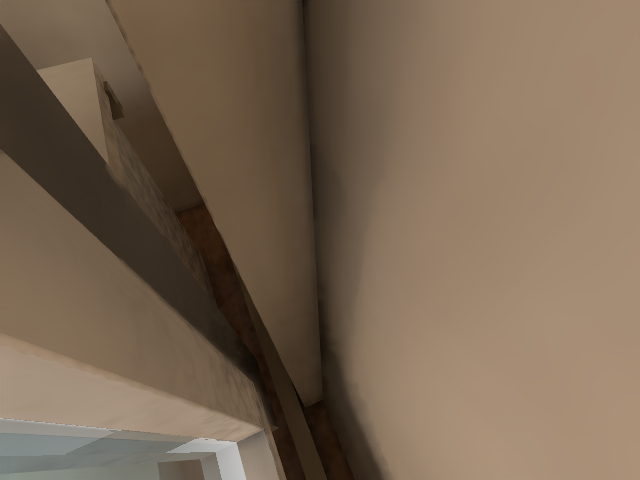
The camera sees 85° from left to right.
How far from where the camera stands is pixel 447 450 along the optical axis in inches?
6.71

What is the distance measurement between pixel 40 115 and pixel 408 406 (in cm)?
29.9

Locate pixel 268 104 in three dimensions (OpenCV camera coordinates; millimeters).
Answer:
(-26, -68, 174)

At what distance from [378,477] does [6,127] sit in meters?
0.554

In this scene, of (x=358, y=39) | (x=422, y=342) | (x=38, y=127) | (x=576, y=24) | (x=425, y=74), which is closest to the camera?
(x=576, y=24)

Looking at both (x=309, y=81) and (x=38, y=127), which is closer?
(x=309, y=81)

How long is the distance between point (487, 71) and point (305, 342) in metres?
0.528

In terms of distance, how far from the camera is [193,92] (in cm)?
15.4

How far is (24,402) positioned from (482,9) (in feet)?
0.501

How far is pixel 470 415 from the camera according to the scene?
13.1 centimetres

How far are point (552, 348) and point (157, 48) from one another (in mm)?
160

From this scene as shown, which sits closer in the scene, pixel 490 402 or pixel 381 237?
pixel 490 402

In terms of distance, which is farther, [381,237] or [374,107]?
[381,237]

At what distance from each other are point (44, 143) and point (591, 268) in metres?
0.280

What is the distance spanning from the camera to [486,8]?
63 mm

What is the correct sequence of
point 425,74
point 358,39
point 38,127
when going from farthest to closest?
point 38,127
point 358,39
point 425,74

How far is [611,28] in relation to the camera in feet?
0.153

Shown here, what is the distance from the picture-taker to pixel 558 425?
8.6 centimetres

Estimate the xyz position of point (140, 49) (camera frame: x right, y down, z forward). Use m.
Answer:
(-0.068, -0.072, 0.132)

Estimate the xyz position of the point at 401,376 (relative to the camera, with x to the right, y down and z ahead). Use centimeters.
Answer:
(4.7, 7.8, 20.0)

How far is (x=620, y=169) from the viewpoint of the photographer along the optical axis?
5.2 centimetres

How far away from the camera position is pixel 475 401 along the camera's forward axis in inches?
4.85

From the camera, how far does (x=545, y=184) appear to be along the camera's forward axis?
0.212 ft
